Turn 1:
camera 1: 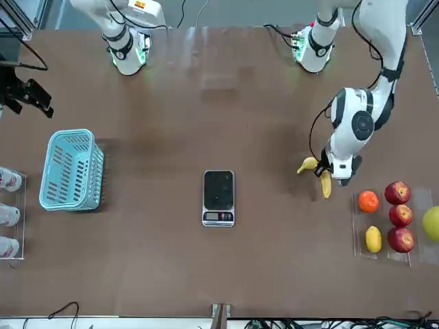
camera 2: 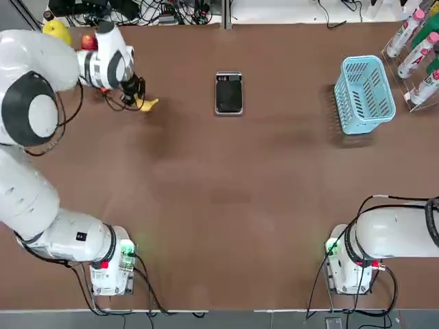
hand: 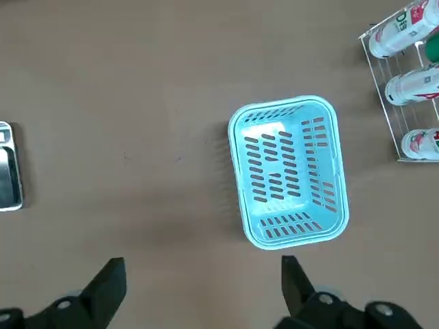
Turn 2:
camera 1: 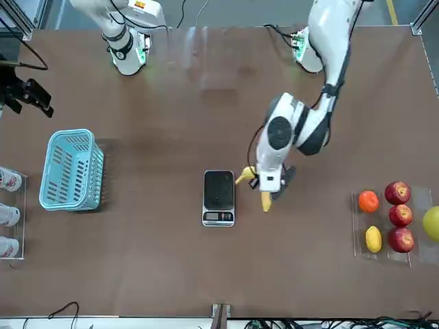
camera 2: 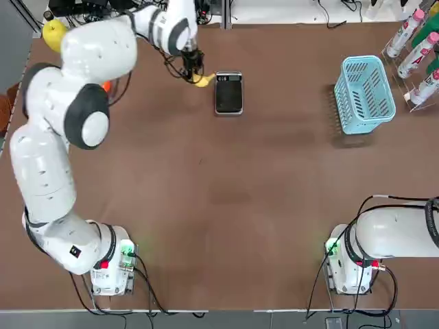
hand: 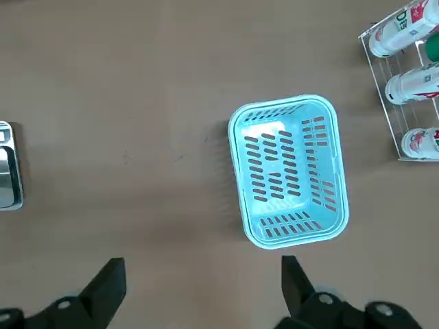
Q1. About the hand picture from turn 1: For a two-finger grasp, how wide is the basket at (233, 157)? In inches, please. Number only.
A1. 7.9

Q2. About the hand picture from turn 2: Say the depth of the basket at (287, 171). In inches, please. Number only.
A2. 25.1

